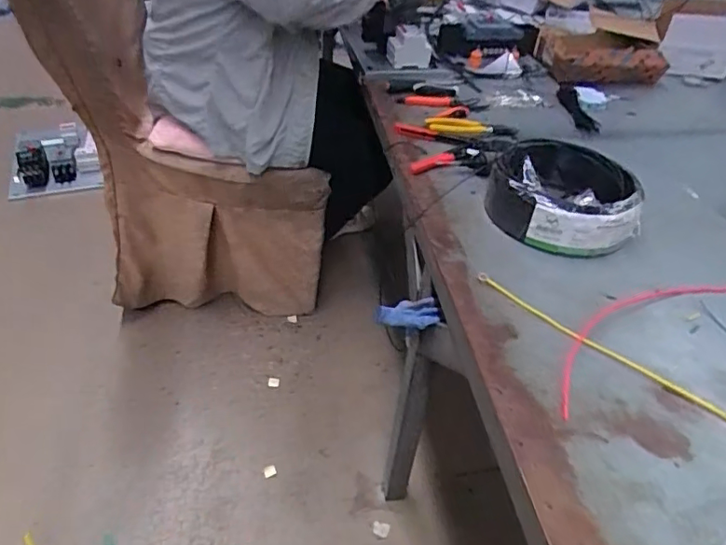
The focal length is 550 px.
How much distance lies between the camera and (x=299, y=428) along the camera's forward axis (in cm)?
120.9

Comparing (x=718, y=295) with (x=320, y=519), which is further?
(x=320, y=519)

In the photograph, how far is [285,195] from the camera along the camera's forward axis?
120.3 cm

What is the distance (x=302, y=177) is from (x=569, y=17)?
2.985ft

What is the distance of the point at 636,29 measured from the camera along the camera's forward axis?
135.6 cm

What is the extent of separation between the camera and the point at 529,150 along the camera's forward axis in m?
0.84

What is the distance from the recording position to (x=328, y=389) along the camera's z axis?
130.9 cm

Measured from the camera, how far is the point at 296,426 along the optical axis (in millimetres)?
1211

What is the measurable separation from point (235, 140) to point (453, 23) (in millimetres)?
599

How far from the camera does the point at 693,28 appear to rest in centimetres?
123.1

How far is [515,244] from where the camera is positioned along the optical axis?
0.74 metres

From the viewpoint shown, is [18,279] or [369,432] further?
[18,279]

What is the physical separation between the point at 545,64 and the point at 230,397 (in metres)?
1.02

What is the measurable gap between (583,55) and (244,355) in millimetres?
987

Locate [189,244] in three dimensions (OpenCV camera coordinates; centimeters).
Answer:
(-41.9, -6.6, 129.9)

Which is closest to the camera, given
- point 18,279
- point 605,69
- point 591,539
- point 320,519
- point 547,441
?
point 591,539

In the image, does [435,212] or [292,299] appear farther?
[292,299]

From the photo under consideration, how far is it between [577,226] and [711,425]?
26.5 centimetres

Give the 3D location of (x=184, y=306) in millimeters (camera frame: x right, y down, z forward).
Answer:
(-467, 89, 1411)

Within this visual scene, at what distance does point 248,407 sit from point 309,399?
14.2cm

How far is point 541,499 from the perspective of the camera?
47.6cm

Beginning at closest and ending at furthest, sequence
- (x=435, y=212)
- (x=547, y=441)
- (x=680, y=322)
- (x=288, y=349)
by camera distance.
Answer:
(x=547, y=441) → (x=680, y=322) → (x=435, y=212) → (x=288, y=349)

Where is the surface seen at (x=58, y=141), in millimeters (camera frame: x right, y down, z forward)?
(-1085, -467, 1880)
